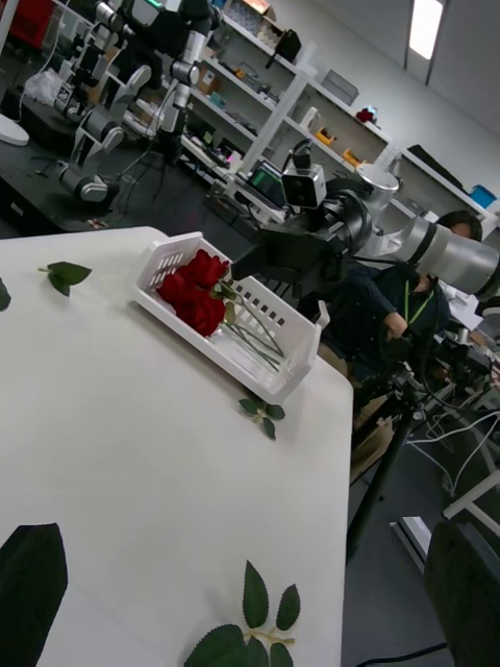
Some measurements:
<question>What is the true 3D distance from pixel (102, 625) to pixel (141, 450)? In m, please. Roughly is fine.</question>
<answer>0.2 m</answer>
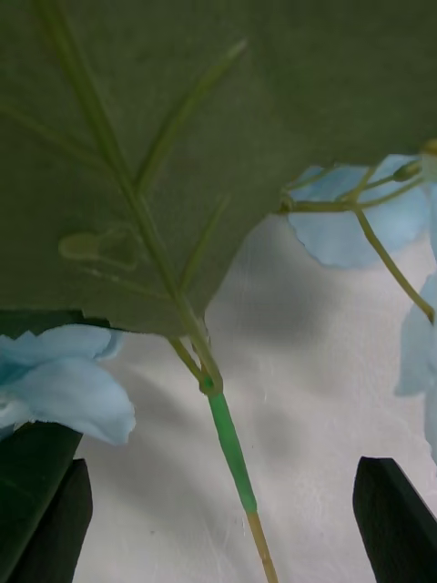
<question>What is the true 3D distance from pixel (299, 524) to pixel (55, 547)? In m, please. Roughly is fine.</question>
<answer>0.1 m</answer>
